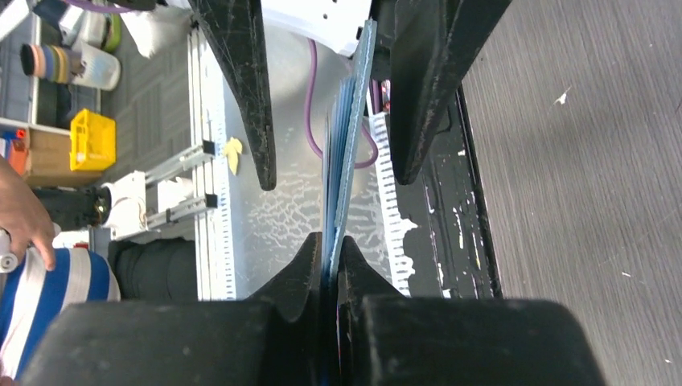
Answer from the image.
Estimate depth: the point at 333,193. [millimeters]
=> approx. 107 millimeters
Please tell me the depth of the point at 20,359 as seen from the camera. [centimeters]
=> approx. 72.9 centimeters
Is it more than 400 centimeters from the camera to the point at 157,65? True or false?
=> false
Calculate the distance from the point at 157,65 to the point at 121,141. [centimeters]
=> approx. 75.4 centimeters
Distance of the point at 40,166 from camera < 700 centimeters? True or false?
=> true
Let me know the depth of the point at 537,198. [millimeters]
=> approx. 383 millimeters
